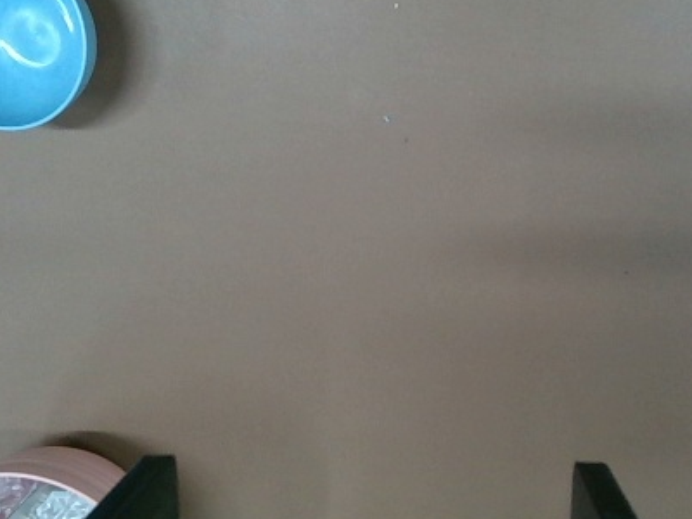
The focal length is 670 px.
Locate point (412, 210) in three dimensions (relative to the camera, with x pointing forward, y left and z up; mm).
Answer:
(549, -56, 41)

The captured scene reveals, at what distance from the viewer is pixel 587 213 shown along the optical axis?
1.740ft

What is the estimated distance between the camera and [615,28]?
19.09 inches

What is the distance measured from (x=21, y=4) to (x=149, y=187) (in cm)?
16.2

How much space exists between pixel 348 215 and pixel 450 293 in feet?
0.357

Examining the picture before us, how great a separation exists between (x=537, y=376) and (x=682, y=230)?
0.574 feet

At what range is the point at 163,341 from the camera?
0.615 meters

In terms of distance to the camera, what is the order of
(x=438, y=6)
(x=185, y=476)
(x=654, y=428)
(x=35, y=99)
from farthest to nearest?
(x=185, y=476), (x=654, y=428), (x=35, y=99), (x=438, y=6)

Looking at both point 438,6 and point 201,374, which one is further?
point 201,374

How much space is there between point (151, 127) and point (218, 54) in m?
0.082

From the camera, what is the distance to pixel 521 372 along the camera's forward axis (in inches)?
22.85

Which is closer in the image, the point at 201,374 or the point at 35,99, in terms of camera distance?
the point at 35,99

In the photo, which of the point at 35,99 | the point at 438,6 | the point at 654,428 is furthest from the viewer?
the point at 654,428

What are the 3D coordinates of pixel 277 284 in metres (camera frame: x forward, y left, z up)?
(0.584, 0.057, -0.021)

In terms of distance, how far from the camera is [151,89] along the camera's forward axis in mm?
547

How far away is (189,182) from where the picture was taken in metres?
0.567

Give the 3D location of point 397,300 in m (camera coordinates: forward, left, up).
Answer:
(0.575, -0.045, -0.035)

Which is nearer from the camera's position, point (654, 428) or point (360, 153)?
point (360, 153)

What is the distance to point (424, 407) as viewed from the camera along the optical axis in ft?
1.976

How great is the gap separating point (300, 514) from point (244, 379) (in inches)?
5.87

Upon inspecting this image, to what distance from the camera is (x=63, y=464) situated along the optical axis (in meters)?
0.594

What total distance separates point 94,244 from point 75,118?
0.106m

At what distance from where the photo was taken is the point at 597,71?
0.496m
